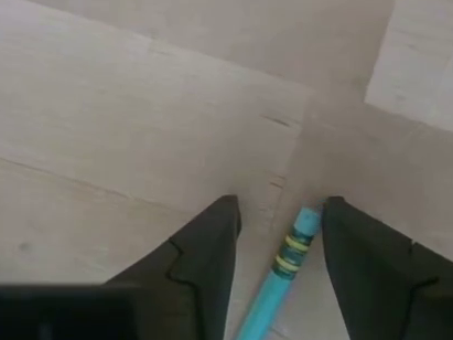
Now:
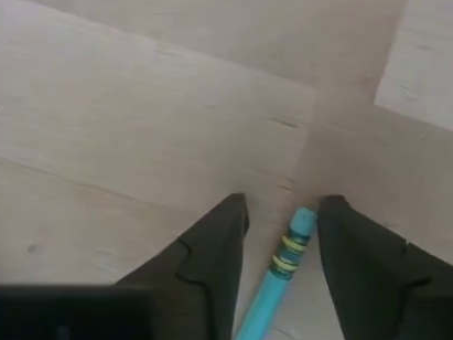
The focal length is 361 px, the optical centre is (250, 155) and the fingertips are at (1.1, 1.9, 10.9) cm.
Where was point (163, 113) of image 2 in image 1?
[158, 115]
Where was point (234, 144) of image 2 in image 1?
[228, 143]
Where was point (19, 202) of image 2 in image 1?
[11, 201]
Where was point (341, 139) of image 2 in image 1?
[334, 137]
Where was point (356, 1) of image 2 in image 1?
[347, 7]
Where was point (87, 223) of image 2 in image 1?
[80, 222]
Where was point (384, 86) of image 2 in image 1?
[374, 84]
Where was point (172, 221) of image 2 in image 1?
[166, 220]
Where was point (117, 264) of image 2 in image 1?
[109, 263]
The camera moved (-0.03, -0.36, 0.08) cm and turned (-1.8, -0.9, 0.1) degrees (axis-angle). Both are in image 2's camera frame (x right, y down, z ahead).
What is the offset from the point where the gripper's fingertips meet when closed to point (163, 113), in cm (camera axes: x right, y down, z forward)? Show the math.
Match in image 1: (158, 115)
Lens distortion: small
Without the rotation = (158, 115) rotated by (1.8, 0.9, -0.1) degrees = (164, 104)
Shift in y = 104 − 113 = -9 px, too small to triangulate
Depth ≈ 9.6 cm
Right of the camera = (x − centre x) × depth / focal length = (163 − 250) × 9.6 / 361 = -2.3 cm
Down from the camera = (y − centre y) × depth / focal length = (113 − 155) × 9.6 / 361 = -1.1 cm
From the fingertips = (right, down, depth) − fingertips = (-2.3, -1.1, 9.6) − (1.1, 1.9, 10.9) = (-3.4, -3.0, -1.3) cm
Between the fingers? no
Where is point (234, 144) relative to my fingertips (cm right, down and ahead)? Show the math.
Match in image 1: (228, 143)
Lens distortion: small
Without the rotation = (228, 143) rotated by (1.8, 0.9, -0.1) degrees = (234, 132)
Shift in y = 132 − 144 = -12 px
Pixels from centre = 132 − 155 = -23 px
Depth = (focal length × move down − pixels from centre × move ahead) / shift = (361 × (-0.36) − (-23) × 0.08) / (-12) = (-129.96 − (-1.84)) / (-12) = -128.12 / (-12) = 10.7 cm
Right of the camera = (x − centre x) × depth / focal length = (234 − 250) × 10.7 / 361 = -0.5 cm
Down from the camera = (y − centre y) × depth / focal length = (144 − 155) × 10.7 / 361 = -0.3 cm
From the fingertips = (right, down, depth) − fingertips = (-0.5, -0.3, 10.7) − (1.1, 1.9, 10.9) = (-1.6, -2.2, -0.2) cm
Between the fingers? no
